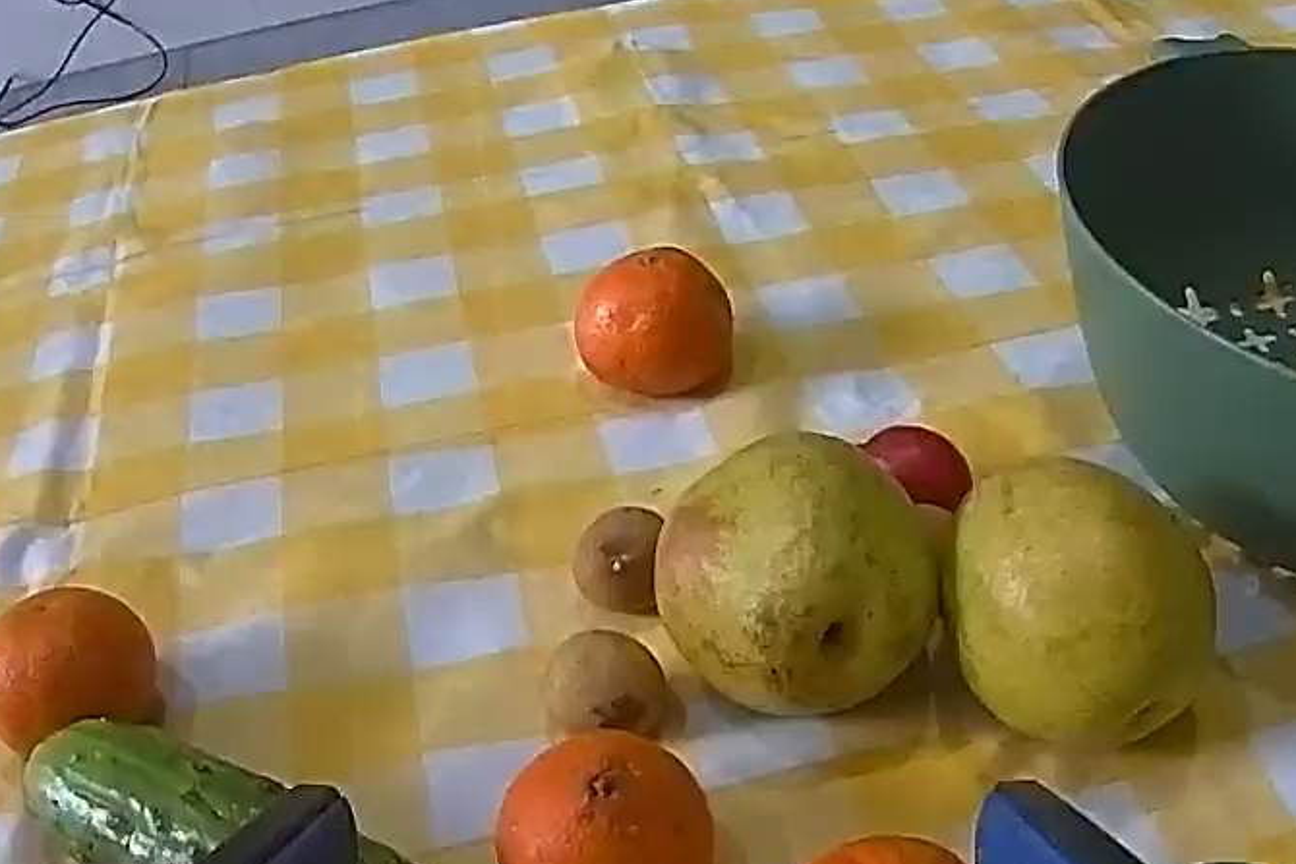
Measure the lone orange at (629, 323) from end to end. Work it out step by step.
Real size ~ 4.7 cm
Edges: (573, 323), (734, 323)
Size in pixels = 734 - 573 = 161 px
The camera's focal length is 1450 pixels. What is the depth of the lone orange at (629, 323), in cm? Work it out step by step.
Depth = focal length * real size / size in pixels = 1450 * 4.7 / 161 = 42.3 cm
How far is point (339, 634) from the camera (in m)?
0.362
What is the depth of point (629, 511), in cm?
36.2
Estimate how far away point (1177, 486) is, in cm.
35.0
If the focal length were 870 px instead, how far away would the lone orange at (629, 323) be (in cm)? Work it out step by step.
Depth = focal length * real size / size in pixels = 870 * 4.7 / 161 = 25.4 cm
